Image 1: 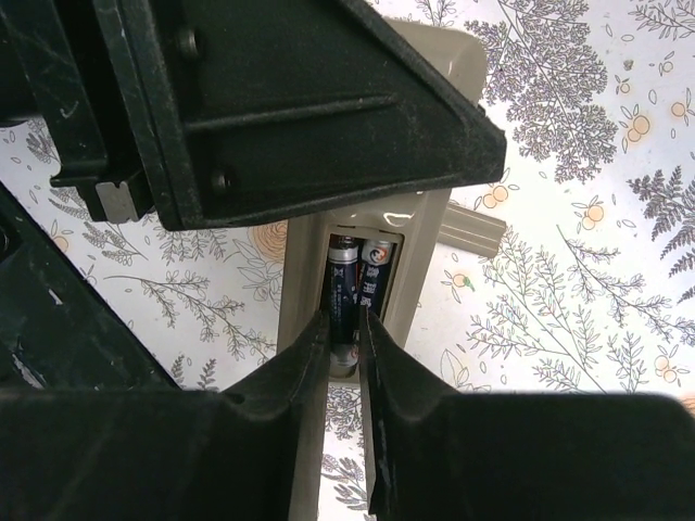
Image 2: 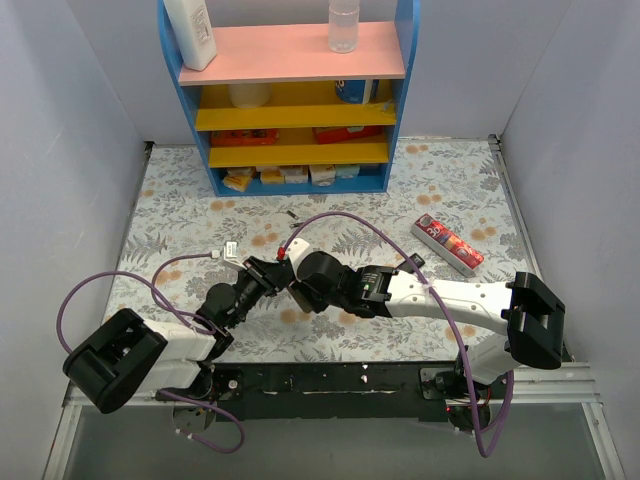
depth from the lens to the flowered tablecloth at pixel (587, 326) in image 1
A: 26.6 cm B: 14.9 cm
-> A: 26.6 cm
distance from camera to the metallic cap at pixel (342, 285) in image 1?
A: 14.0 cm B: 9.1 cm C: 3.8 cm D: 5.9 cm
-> A: 14.0 cm
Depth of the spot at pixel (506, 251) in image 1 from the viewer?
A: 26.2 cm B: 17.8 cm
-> A: 26.2 cm
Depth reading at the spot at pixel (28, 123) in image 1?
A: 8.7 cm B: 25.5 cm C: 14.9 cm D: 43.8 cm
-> B: 25.5 cm
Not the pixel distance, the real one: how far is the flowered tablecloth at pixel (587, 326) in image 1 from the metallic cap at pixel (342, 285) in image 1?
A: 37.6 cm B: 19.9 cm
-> B: 19.9 cm
